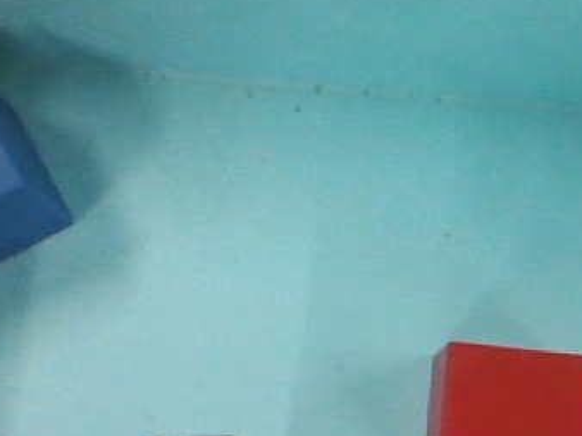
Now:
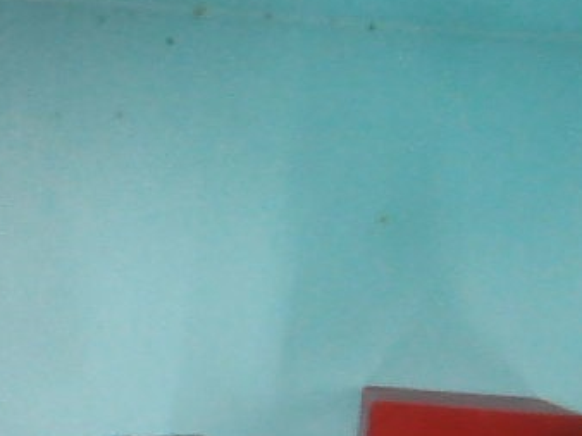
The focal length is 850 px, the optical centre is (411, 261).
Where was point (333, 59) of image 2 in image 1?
[412, 122]
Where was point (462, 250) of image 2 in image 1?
[504, 258]
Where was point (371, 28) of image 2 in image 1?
[438, 101]
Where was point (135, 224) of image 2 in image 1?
[272, 235]
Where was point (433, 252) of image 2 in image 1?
[483, 258]
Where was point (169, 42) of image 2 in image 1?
[298, 110]
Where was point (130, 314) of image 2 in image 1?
[268, 298]
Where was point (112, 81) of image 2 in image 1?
[258, 136]
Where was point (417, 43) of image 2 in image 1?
[471, 111]
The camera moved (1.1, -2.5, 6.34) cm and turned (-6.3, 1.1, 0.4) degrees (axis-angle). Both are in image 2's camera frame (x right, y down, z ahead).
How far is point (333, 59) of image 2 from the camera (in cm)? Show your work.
In image 1: (412, 122)
Lens distortion: small
With the camera's turn undone = (412, 122) rotated by (6.3, -1.1, -0.4) degrees = (394, 24)
Shift in x = 394 − 333 = 61 px
Pixels from centre = 394 − 411 = -17 px
Depth = (focal length × move right − pixels from centre × move ahead) ÷ shift = (850 × 1.1 − (-17) × 6.34) ÷ 61 = (935 − (-107.78)) ÷ 61 = 1042.78 ÷ 61 = 17.1 cm
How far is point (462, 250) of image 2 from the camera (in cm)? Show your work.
In image 1: (504, 258)
Lens distortion: small
With the camera's turn undone = (504, 258) rotated by (6.3, -1.1, -0.4) degrees = (488, 164)
Shift in y = 164 − 250 = -86 px
Pixels from centre = 164 − 261 = -97 px
Depth = (focal length × move down − pixels from centre × move ahead) ÷ shift = (850 × (-2.5) − (-97) × 6.34) ÷ (-86) = (-2125 − (-614.98)) ÷ (-86) = -1510.02 ÷ (-86) = 17.6 cm
